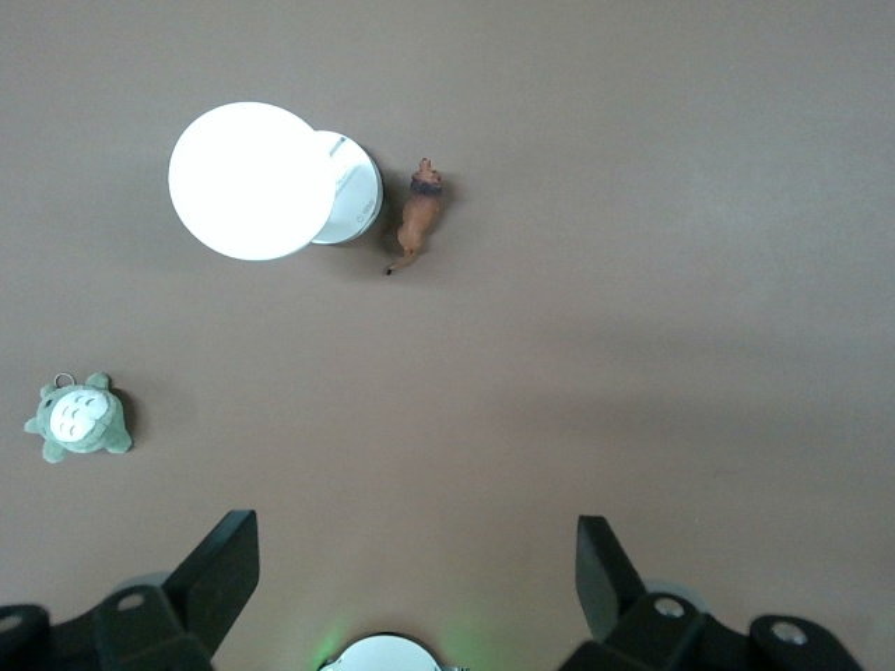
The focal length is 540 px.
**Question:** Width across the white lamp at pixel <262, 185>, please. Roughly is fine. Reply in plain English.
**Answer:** Side to side, the width of the white lamp at pixel <262, 185> is about 0.11 meters.

